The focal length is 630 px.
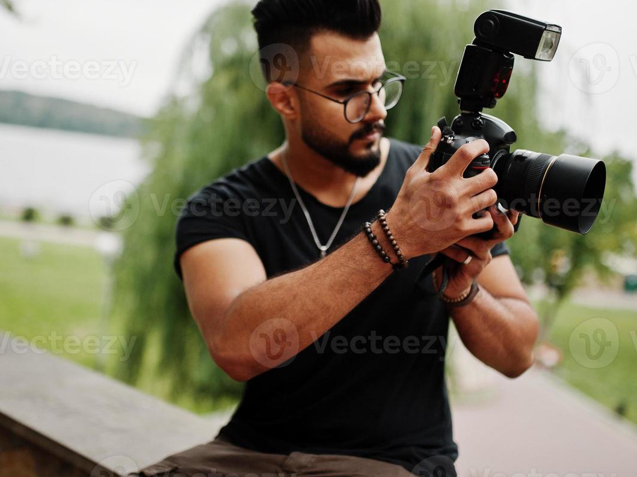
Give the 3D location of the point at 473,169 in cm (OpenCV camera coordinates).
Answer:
(25, -11, 104)

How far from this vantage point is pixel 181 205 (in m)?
3.77

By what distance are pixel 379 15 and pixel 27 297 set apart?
10.8m

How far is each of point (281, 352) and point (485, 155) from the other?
483 millimetres

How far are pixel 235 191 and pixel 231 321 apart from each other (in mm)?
360

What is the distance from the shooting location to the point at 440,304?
1307mm

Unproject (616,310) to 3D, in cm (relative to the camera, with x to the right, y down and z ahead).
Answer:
(598, 145, 1279)

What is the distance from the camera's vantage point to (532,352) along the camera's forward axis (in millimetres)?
1308

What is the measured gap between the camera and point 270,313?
109cm

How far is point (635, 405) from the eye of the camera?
28.7ft

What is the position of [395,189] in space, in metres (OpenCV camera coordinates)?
(0.17, -0.11, 1.41)

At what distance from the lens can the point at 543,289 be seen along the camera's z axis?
8.72m

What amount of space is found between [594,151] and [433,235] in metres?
2.91

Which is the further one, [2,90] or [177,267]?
[2,90]

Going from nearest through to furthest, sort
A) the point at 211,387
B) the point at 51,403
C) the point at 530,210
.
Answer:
the point at 530,210 → the point at 51,403 → the point at 211,387

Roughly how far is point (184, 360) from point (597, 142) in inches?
111

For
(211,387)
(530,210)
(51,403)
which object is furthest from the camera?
(211,387)

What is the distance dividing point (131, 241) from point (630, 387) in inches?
334

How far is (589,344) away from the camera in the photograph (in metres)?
11.6

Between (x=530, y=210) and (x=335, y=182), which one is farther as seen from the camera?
(x=335, y=182)

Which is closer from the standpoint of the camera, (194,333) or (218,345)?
(218,345)

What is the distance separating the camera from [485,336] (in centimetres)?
125

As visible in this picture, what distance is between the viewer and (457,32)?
3.37 metres
